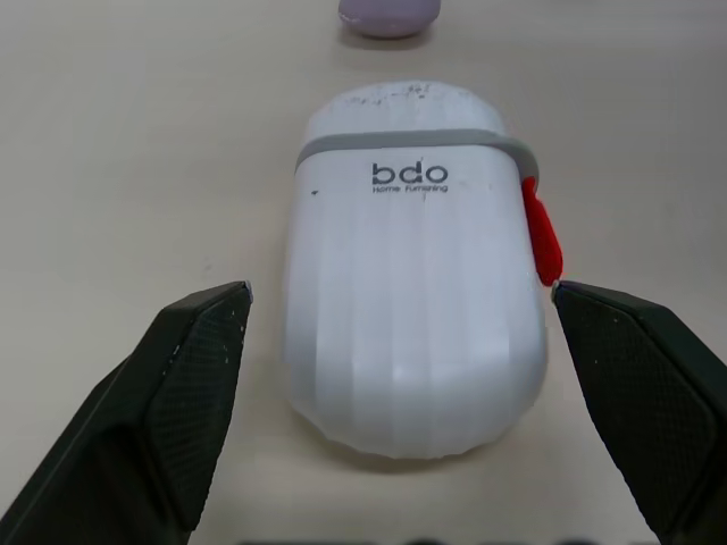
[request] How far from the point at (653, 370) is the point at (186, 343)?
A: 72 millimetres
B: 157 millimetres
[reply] A
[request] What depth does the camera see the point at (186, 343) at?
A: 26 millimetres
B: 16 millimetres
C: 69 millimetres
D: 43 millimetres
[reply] C
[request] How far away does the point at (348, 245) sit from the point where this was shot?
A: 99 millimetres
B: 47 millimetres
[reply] A
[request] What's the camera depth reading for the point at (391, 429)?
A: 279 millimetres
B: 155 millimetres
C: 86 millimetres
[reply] C
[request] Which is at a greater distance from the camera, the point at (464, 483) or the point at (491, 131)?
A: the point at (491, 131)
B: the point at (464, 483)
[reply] A
